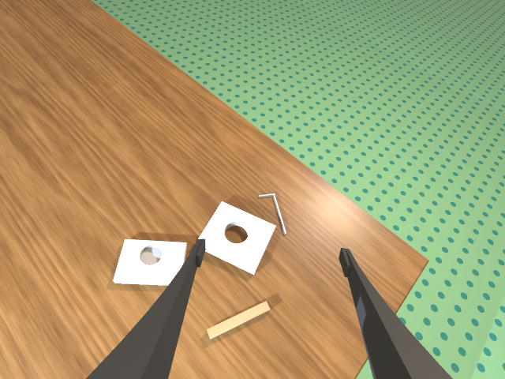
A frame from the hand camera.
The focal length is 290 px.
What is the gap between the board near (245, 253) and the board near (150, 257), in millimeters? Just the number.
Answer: 10
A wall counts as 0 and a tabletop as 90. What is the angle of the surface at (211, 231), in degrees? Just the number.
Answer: 90
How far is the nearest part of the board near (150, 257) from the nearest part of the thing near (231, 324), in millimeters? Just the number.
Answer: 52
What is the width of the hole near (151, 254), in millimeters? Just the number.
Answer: 23
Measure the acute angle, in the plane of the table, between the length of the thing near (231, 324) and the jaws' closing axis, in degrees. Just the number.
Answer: 29
